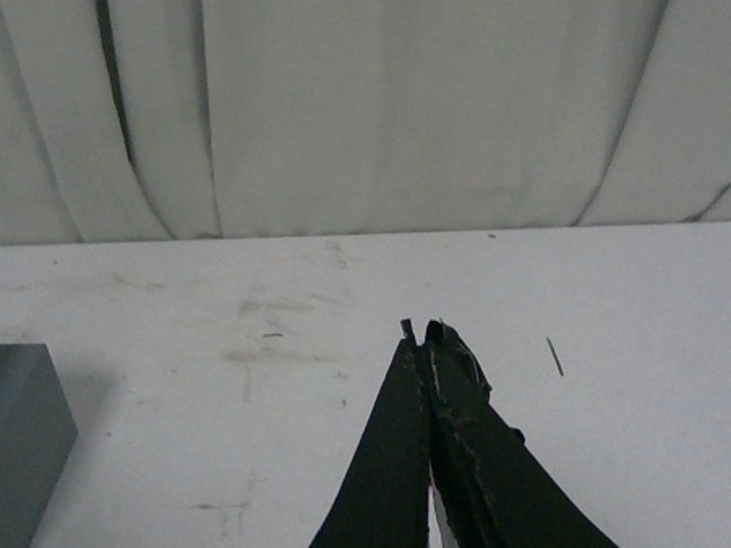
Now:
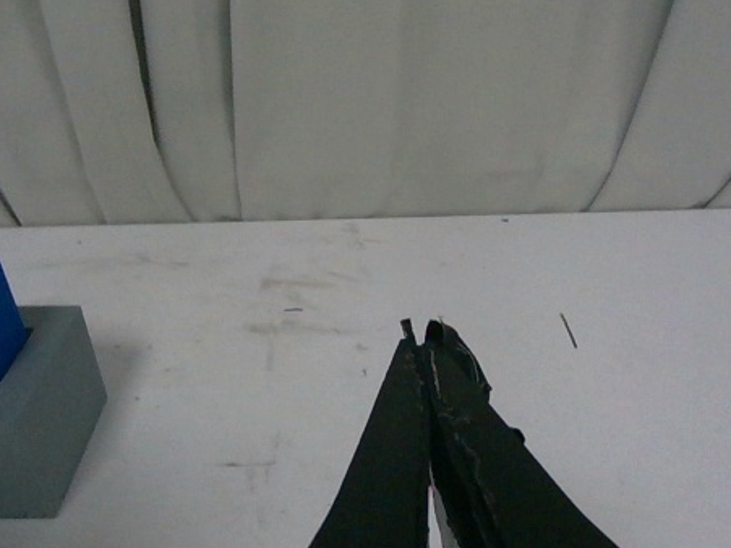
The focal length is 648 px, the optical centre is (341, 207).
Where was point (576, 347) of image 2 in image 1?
[562, 375]
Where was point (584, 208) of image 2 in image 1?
[573, 223]
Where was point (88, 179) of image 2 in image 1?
[62, 197]
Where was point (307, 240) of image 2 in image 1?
[288, 258]
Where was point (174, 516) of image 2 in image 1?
out of view
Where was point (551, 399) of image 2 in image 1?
[537, 431]
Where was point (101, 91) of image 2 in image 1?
[71, 110]
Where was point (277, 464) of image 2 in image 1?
[252, 506]
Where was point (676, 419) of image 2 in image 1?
[665, 452]
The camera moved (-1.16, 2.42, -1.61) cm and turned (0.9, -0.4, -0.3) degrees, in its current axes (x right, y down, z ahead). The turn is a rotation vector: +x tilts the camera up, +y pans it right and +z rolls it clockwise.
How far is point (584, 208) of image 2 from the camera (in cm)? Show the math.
Same point in image 1: (573, 223)
Lens distortion: small
Without the rotation = (573, 223) rotated by (-0.9, 0.4, 0.3) degrees = (578, 234)
Parallax in y = 234 - 208 = 26 px
Pixels from centre = 234 - 207 = 27 px
Depth = (focal length * move down - pixels from centre * move ahead) / parallax = (648 * 2.42 - 27 * (-1.61)) / 26 = (1568.16 - (-43.47)) / 26 = 1611.63 / 26 = 62.0 cm
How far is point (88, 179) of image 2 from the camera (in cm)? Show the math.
Same point in image 1: (62, 197)
Lens distortion: small
Without the rotation = (62, 197) rotated by (-0.9, 0.4, 0.3) degrees = (67, 206)
Parallax in y = 206 - 179 = 27 px
Pixels from centre = 206 - 207 = -1 px
Depth = (focal length * move down - pixels from centre * move ahead) / parallax = (648 * 2.42 - (-1) * (-1.61)) / 27 = (1568.16 - 1.61) / 27 = 1566.55 / 27 = 58.0 cm
